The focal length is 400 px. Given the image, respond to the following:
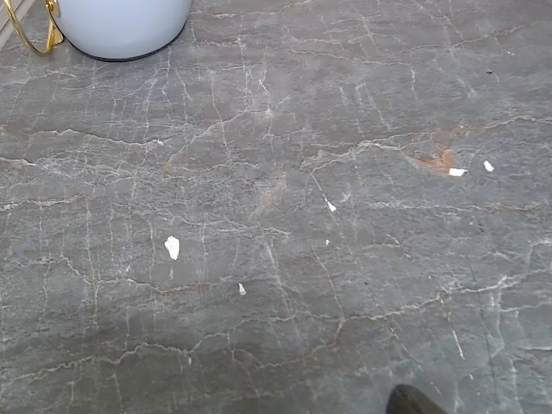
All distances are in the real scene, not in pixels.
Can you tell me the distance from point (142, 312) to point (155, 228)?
37 mm

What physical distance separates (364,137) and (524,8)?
14.2cm

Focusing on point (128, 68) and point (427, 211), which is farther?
point (128, 68)

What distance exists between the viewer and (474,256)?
7.14 inches

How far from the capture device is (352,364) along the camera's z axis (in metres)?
0.153

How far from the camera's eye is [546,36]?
0.259 meters

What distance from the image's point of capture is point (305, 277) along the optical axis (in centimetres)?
16.9

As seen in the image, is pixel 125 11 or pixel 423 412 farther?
pixel 125 11

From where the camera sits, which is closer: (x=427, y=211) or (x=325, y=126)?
(x=427, y=211)

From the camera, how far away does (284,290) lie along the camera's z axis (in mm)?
165

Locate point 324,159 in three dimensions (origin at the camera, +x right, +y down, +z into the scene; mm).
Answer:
(21, -22, 202)

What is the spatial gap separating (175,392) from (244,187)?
0.088 meters

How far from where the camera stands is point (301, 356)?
0.500 ft

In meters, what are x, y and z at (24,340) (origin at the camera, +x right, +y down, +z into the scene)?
(-0.099, 0.049, 0.143)

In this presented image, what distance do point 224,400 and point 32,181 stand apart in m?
0.134

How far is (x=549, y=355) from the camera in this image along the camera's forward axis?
163 millimetres

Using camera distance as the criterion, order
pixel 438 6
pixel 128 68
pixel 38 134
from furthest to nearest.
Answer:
pixel 438 6 > pixel 128 68 > pixel 38 134

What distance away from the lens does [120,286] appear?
159mm

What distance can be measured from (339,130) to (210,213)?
0.078m

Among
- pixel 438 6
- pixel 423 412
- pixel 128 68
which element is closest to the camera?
pixel 423 412

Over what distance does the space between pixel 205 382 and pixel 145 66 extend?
0.565ft

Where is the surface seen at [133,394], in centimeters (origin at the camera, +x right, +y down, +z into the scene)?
(-5.1, 6.2, 13.8)

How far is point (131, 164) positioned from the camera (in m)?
0.192
